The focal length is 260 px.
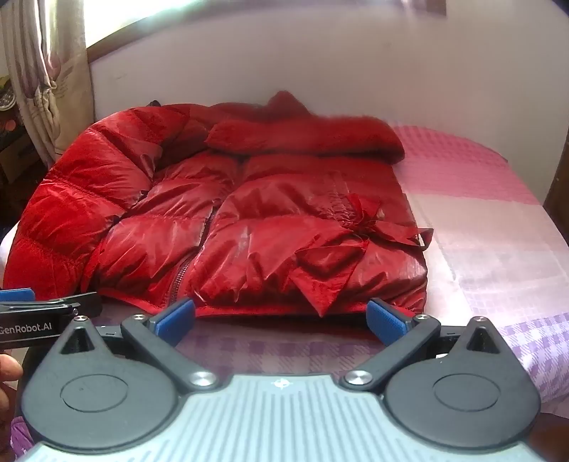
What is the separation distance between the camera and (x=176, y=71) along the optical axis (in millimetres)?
615

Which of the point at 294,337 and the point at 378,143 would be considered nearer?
the point at 294,337

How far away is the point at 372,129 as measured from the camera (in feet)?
1.362

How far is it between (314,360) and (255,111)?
1.635ft

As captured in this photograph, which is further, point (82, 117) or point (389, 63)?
point (82, 117)

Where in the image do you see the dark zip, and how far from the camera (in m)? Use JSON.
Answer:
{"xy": [184, 269], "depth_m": 0.215}

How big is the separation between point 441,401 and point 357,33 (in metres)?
0.674

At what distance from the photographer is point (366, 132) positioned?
404mm

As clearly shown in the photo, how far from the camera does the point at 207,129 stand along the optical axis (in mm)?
473

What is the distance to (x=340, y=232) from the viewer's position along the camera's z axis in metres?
0.232

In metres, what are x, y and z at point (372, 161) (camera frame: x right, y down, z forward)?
(0.144, -0.122, 0.397)

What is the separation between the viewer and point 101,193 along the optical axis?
0.299 m

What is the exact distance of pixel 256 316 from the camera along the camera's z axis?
23.3 centimetres

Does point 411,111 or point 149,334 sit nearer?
point 149,334

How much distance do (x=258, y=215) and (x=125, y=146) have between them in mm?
264

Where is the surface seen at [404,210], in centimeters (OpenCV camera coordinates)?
(14.6, -3.2, 29.4)

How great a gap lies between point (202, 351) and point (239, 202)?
161mm

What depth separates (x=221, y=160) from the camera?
397 millimetres
